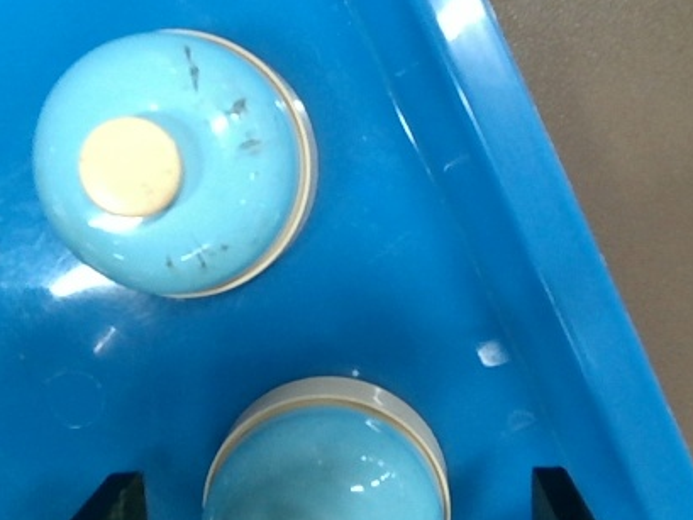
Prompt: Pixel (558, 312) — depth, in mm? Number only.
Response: 140

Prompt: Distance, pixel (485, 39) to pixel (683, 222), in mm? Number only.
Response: 79

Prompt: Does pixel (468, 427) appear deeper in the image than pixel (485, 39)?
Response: Yes

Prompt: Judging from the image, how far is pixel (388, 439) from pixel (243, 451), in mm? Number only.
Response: 35

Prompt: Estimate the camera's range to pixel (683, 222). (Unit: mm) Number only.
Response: 168

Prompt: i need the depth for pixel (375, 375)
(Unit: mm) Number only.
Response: 176

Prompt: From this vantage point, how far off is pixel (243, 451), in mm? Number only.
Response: 158

